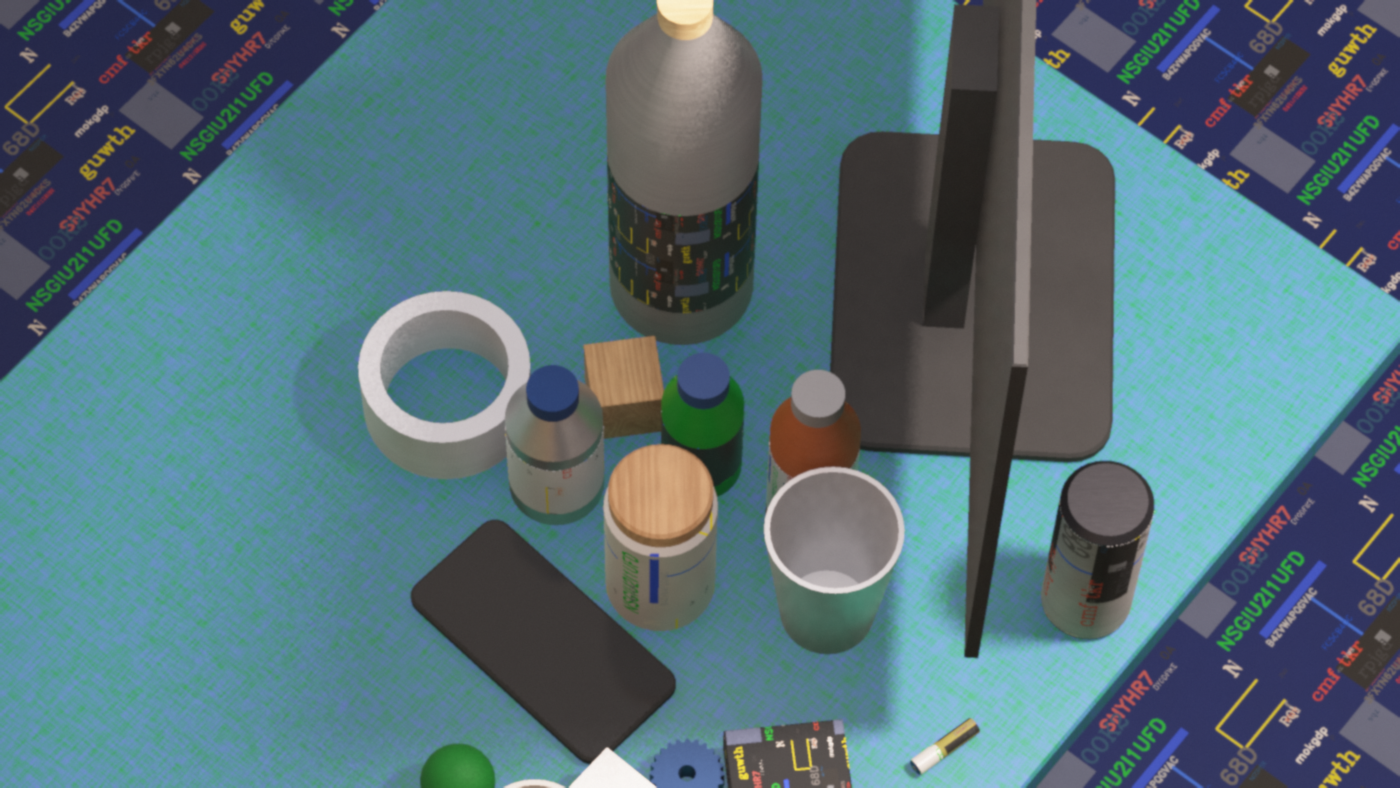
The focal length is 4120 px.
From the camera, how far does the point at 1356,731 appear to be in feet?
10.721

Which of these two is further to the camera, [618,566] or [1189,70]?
[1189,70]

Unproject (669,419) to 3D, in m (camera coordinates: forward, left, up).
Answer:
(2.376, 0.018, -0.015)

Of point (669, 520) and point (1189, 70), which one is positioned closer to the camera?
point (669, 520)

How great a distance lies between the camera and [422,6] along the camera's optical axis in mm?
2601

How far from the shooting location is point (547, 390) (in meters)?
2.339

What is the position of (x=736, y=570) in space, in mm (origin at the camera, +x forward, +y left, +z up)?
(2420, -21, -104)

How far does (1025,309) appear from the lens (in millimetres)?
2007

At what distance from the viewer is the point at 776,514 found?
7.632ft

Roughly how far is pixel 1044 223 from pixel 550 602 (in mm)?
393

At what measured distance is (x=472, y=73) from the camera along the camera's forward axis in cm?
257.8

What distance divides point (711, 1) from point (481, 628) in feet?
1.329

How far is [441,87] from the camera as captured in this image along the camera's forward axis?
2573mm

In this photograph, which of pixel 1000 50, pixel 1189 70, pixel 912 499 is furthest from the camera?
pixel 1189 70

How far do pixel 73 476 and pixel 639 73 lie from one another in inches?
17.39

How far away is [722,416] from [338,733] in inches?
11.27

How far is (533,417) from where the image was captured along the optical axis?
234.9 cm
